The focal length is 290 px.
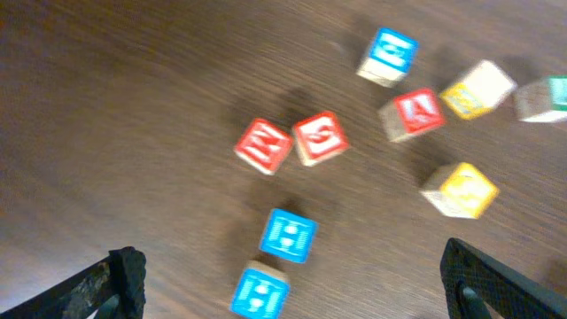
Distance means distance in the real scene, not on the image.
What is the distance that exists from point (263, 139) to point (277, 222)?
0.061 meters

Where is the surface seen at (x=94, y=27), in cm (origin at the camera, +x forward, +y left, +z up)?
(25.2, 16.7, 11.7)

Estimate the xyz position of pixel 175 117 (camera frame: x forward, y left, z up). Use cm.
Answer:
(24.2, 9.1, 3.6)

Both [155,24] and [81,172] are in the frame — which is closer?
[81,172]

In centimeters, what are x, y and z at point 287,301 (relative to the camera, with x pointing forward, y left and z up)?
(22.3, -0.3, -11.0)

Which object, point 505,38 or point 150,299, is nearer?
point 150,299

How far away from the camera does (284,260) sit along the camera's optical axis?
227 mm

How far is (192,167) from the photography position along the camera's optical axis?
0.236 meters

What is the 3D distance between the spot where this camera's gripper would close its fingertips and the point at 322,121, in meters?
0.139

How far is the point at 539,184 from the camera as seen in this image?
0.247m

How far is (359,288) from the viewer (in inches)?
8.93

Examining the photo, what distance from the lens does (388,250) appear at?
0.232 metres

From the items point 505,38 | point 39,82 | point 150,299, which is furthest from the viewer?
point 505,38

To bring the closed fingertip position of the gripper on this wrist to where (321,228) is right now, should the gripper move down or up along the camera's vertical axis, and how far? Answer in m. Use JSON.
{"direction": "down", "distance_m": 0.021}

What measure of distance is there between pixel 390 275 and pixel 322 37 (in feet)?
0.693

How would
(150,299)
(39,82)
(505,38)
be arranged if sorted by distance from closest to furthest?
(150,299), (39,82), (505,38)

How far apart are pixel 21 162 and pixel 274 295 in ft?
0.743

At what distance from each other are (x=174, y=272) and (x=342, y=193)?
0.480ft

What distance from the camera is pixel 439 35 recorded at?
0.265 m

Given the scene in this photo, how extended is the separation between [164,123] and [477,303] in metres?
0.234

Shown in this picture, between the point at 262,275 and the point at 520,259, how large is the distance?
0.705 ft

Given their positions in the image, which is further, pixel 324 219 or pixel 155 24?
pixel 155 24

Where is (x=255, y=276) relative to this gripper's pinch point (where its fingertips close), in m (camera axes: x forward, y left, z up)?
(0.100, 0.018, -0.046)

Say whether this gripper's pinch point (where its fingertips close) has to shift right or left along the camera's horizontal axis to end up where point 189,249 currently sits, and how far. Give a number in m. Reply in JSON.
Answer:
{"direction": "left", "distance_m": 0.073}

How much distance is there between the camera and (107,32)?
25.1 cm

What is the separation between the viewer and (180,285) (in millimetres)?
221

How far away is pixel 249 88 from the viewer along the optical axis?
24.9cm
